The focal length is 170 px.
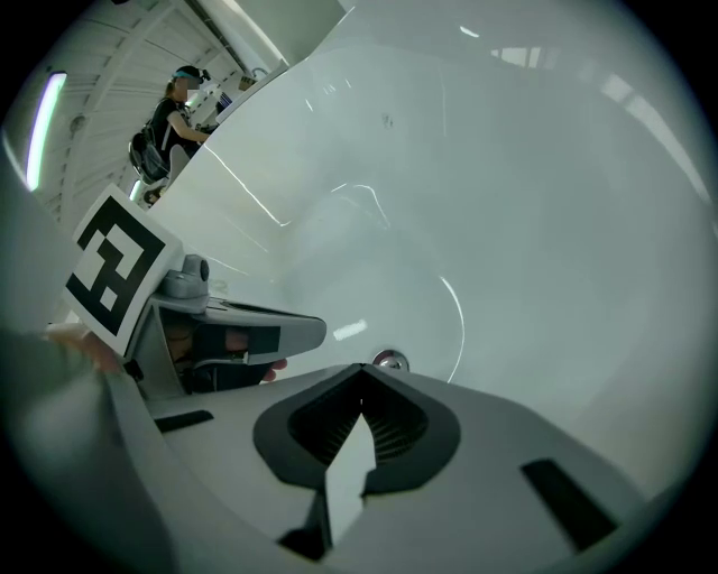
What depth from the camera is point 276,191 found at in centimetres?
59.2

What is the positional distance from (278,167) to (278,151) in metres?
0.07

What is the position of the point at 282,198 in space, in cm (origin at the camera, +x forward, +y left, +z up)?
(60.7, 32.2, 35.2)

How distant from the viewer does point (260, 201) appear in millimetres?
575

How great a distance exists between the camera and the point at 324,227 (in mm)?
533

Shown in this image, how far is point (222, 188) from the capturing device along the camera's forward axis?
47.9 centimetres

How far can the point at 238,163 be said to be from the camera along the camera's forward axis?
489 mm

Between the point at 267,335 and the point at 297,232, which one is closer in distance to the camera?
the point at 267,335

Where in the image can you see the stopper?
(389, 361)

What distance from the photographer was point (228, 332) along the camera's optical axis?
86mm

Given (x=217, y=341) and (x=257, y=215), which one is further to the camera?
(x=257, y=215)

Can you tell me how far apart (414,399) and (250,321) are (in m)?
0.10

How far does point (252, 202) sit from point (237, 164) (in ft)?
0.57

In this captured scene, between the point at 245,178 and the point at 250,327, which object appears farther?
the point at 245,178

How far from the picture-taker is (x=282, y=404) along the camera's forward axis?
0.194 ft

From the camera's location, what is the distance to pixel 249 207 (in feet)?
1.80

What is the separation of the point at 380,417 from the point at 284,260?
1.866 ft

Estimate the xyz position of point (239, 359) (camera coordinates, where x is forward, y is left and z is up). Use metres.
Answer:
(0.091, 0.079, -0.048)
